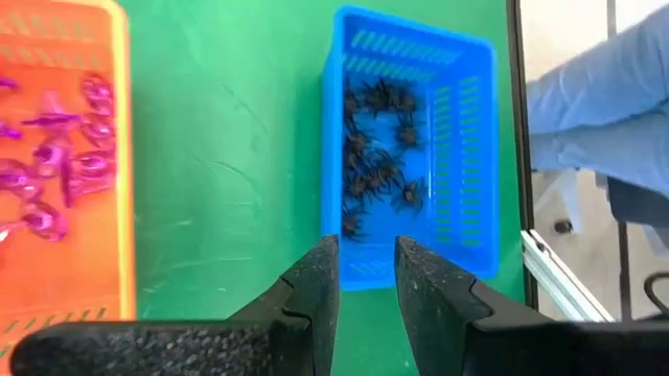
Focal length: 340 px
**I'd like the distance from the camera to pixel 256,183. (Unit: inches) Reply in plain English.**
The range from the camera to pixel 256,183 is 8.6 inches.

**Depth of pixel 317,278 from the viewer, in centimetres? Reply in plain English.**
In camera coordinates, pixel 317,278 has a depth of 7.5 centimetres.

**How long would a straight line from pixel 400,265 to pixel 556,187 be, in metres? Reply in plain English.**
Straight-line distance, pixel 400,265 to pixel 556,187: 1.614 metres.

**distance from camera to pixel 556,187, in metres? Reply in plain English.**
The camera is separated from pixel 556,187 by 1.426 metres.

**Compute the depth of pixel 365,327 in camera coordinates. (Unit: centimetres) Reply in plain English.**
The depth of pixel 365,327 is 24.5 centimetres.

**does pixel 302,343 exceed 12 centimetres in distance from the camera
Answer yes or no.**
no

